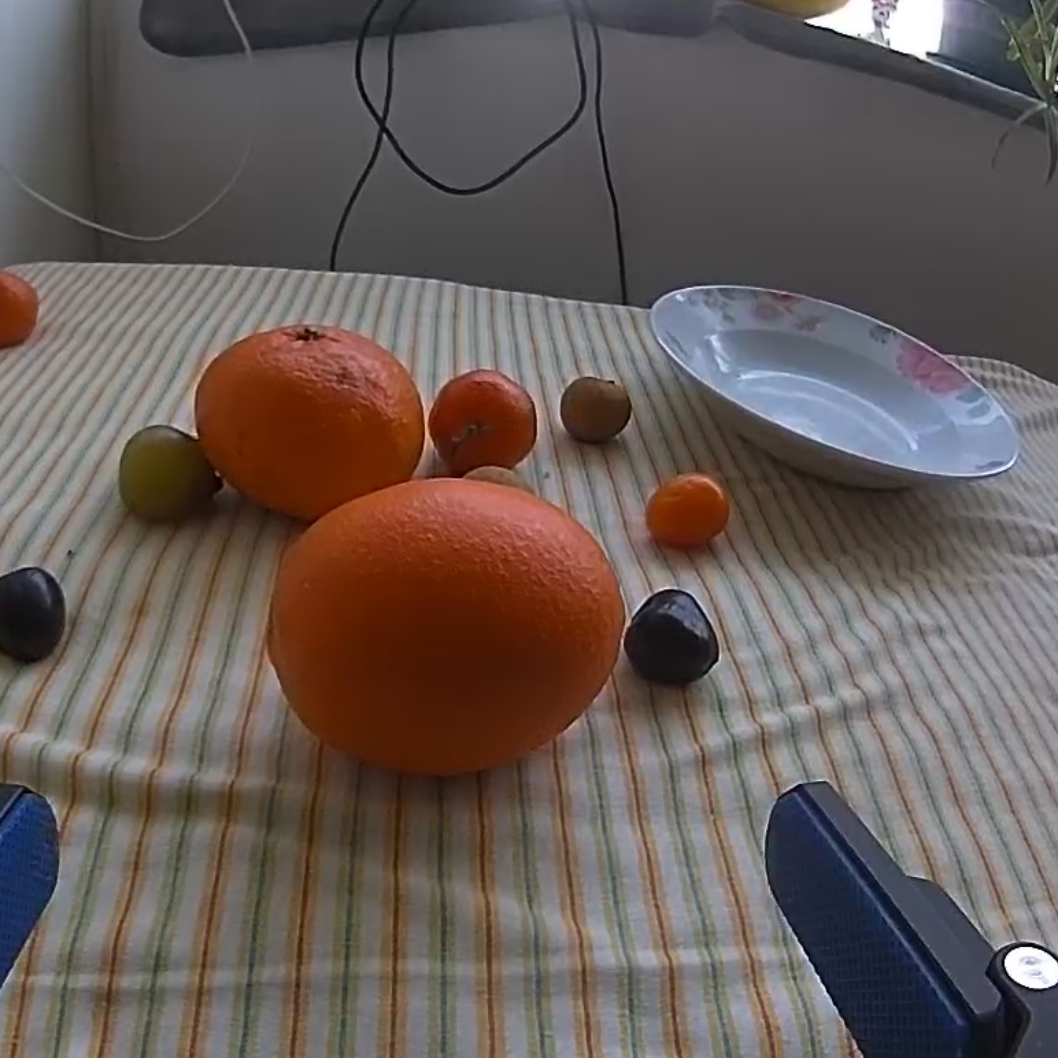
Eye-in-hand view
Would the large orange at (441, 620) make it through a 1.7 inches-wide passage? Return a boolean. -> false
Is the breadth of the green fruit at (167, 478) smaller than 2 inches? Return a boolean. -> true
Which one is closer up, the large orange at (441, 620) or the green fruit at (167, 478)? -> The nearer one is the large orange.
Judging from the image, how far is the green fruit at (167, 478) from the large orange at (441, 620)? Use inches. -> Straight line: 5.2 inches.
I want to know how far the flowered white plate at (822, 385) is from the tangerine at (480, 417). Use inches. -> Around 7.9 inches.
